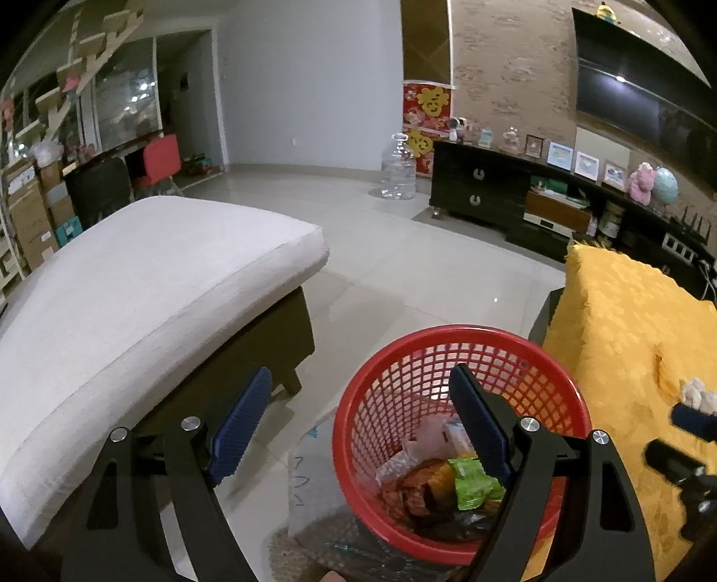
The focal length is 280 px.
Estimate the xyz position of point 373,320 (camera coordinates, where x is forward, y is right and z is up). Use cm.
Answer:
(85.0, 4.4, -7.0)

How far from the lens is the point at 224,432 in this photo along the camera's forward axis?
2.66 inches

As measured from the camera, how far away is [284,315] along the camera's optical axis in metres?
0.444

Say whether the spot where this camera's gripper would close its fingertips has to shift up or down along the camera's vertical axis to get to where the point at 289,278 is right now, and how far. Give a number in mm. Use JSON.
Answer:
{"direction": "up", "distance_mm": 62}

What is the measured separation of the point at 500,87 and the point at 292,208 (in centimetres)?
152.2

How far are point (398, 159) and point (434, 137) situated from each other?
0.969ft

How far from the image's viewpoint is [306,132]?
2109 mm

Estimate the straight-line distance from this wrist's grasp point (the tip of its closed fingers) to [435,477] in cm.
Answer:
15.3

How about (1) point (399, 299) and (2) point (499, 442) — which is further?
(1) point (399, 299)

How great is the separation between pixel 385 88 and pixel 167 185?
6.783 ft

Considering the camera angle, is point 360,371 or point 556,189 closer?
point 360,371

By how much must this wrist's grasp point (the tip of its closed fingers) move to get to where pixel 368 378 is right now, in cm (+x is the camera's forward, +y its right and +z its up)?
(8.9, 0.8, -3.1)

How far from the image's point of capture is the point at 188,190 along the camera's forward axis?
8.005 ft

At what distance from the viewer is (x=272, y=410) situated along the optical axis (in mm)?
608

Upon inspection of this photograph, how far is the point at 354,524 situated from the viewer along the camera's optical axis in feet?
0.802

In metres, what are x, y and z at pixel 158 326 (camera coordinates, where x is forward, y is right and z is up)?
(0.237, -0.212, -0.030)

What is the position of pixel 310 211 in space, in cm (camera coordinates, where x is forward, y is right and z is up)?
(160.5, -29.0, 52.6)

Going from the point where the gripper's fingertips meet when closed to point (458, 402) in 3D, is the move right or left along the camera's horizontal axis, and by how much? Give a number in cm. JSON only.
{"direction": "right", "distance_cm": 4.0}

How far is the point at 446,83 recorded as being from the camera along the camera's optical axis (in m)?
1.266

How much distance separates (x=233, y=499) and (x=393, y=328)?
0.635 meters

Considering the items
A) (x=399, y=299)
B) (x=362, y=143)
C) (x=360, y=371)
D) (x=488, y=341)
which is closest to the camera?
(x=360, y=371)

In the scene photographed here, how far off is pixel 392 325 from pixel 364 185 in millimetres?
1453

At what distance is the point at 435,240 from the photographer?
4.119 feet

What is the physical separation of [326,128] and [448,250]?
158.9cm

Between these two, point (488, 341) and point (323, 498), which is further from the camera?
point (323, 498)

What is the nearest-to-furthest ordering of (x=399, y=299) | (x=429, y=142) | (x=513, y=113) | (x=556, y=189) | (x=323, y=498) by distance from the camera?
1. (x=323, y=498)
2. (x=399, y=299)
3. (x=556, y=189)
4. (x=513, y=113)
5. (x=429, y=142)

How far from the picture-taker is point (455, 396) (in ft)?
0.346
